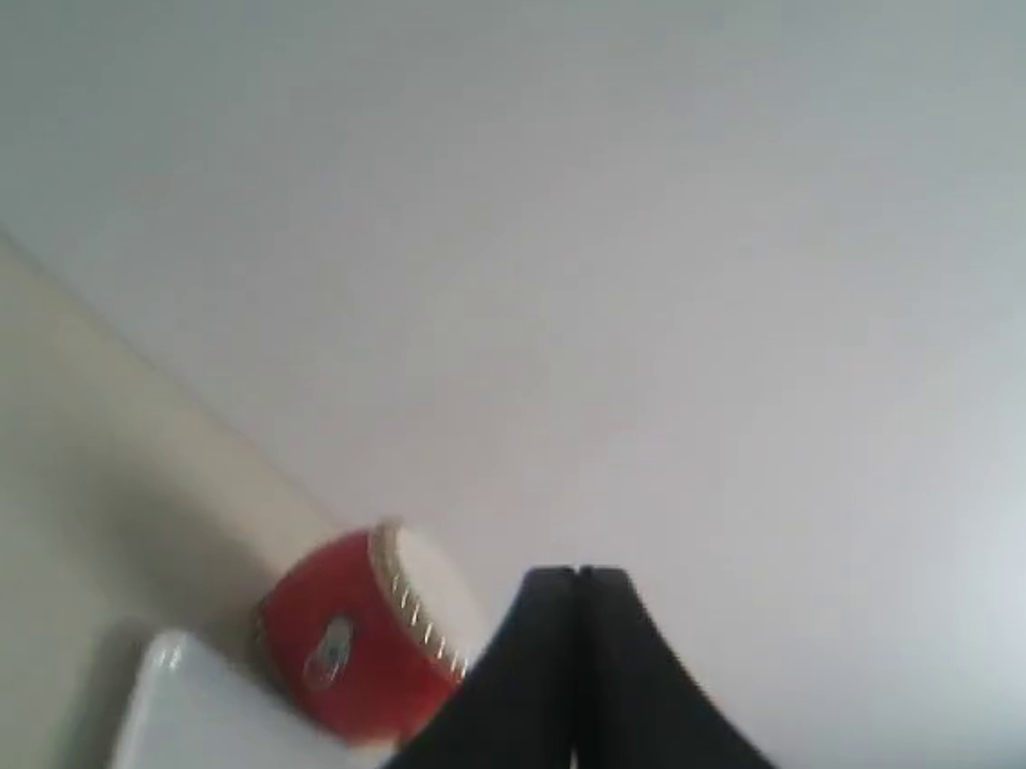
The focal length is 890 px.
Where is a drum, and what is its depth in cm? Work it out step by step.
Position in the image: (371, 632)
Edge pixels: (299, 705), (447, 558)
Apparent size = √((447 - 299)² + (705 - 558)²) = 209 px
Real size ≈ 13.2 cm
Distance from the camera = focal length × real size / apparent size = 890 × 13.2 / 209 = 56.2 cm
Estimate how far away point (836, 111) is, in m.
0.67
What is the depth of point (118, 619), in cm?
45.5
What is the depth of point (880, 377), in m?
0.82
